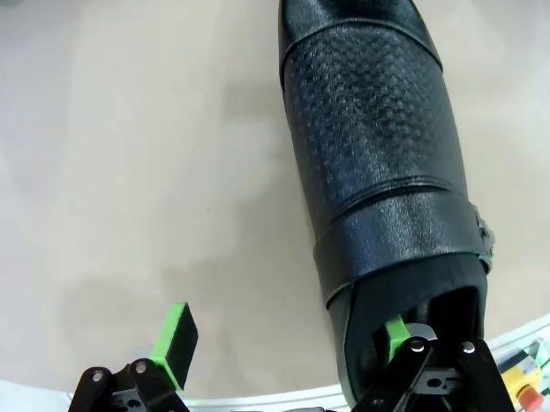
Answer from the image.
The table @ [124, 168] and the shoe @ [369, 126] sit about 139 mm from each other.
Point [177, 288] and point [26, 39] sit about 207 mm from each other.
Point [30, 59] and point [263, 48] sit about 160 mm from each other.
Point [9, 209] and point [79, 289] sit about 83 mm from each other.
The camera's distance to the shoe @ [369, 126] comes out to 112 mm.
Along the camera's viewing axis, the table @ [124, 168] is 175 mm out.
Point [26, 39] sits 151 mm from the camera.
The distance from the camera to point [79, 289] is 194 mm.
